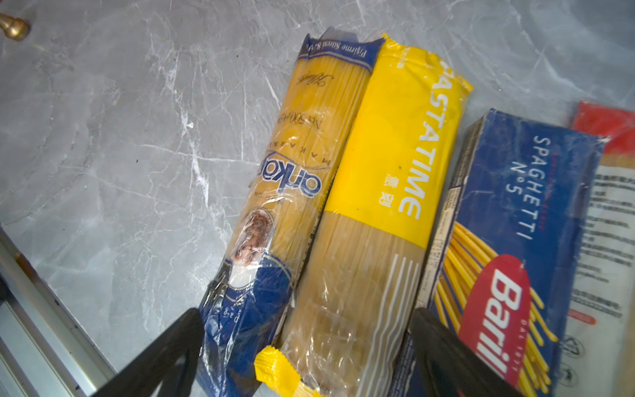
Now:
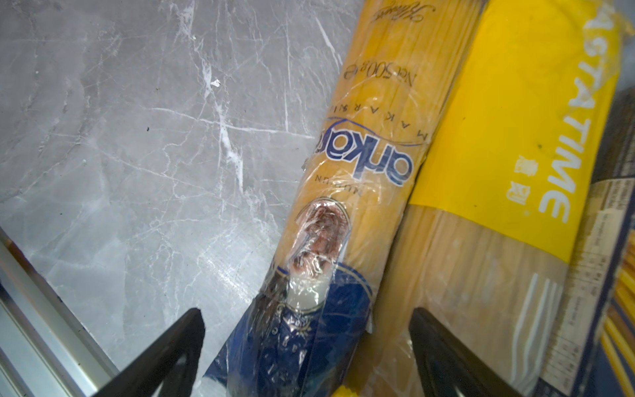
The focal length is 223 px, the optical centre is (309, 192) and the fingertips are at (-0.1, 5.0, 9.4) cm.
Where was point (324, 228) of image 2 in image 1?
[257, 228]
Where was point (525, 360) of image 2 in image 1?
[389, 316]
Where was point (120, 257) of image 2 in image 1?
[110, 262]
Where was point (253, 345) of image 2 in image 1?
[204, 316]
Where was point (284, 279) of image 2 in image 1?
[228, 267]
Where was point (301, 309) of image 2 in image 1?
[237, 287]
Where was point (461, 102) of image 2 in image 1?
[353, 138]
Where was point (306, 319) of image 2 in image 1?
[240, 293]
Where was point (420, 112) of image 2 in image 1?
[324, 146]
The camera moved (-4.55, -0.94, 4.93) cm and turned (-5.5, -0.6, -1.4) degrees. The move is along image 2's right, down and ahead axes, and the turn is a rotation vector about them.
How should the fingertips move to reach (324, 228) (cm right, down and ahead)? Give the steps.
Match in image 1: (257, 228)
Lens distortion: small
Corrected for the turn = (257, 228) rotated by (5.5, 0.6, 1.4) degrees = (259, 205)
Parallax in x = 259 - 324 = -65 px
Pixels from centre = 259 - 309 = -50 px
Depth = (focal length * move right - pixels from centre * move ahead) / parallax = (223 * (-4.55) - (-50) * 4.93) / (-65) = (-1014.65 - (-246.5)) / (-65) = -768.15 / (-65) = 11.8 cm
Right of the camera = (x - centre x) * depth / focal length = (324 - 309) * 11.8 / 223 = 0.8 cm
Down from the camera = (y - centre y) * depth / focal length = (228 - 192) * 11.8 / 223 = 1.9 cm
From the fingertips = (right, down, depth) - fingertips = (0.8, 1.9, 11.8) - (-0.1, 5.0, 9.4) = (0.9, -3.1, 2.4) cm
Between the fingers? no
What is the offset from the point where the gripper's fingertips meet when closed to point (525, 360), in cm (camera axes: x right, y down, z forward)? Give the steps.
Match in image 1: (389, 316)
Lens distortion: small
Corrected for the turn = (389, 316) rotated by (5.5, 0.6, 1.4) degrees = (385, 292)
Parallax in x = 385 - 525 = -140 px
Pixels from centre = 385 - 309 = 76 px
Depth = (focal length * move right - pixels from centre * move ahead) / parallax = (223 * (-4.55) - 76 * 4.93) / (-140) = (-1014.65 - 374.68) / (-140) = -1389.33 / (-140) = 9.9 cm
Right of the camera ≈ 9.6 cm
Down from the camera ≈ 7.0 cm
From the fingertips = (right, down, depth) - fingertips = (9.6, 7.0, 9.9) - (-0.1, 5.0, 9.4) = (9.7, 2.0, 0.5) cm
Between the fingers? no
